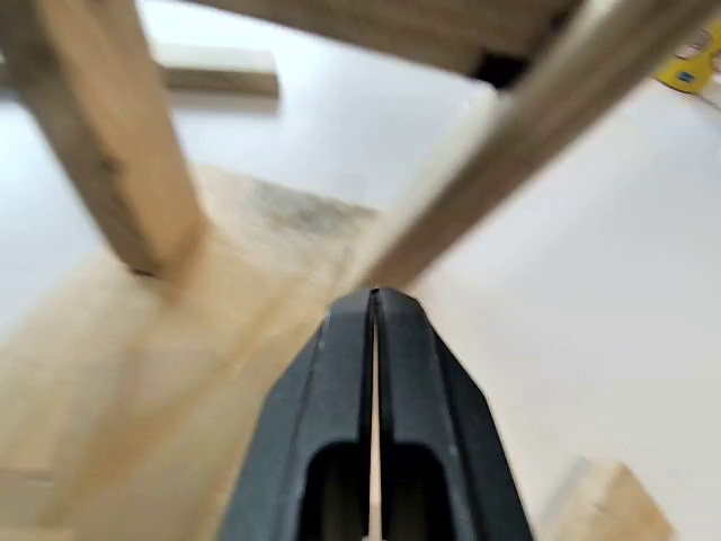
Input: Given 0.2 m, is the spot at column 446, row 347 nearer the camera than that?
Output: yes
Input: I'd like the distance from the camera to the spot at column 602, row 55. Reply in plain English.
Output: About 0.072 m from the camera.
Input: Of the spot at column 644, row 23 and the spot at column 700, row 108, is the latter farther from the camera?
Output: yes
